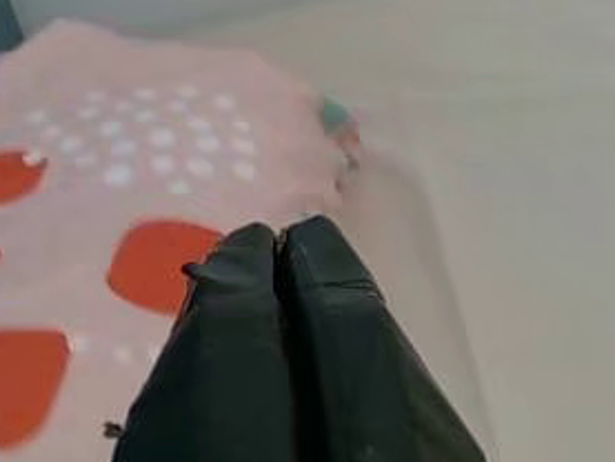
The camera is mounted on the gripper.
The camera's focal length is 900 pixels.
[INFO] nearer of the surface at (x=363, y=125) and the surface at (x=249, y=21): The surface at (x=363, y=125).
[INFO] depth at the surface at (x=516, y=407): 458 mm.
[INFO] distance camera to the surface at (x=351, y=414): 72 mm.
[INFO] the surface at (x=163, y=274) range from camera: 372 mm.
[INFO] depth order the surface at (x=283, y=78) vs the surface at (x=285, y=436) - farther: The surface at (x=283, y=78).
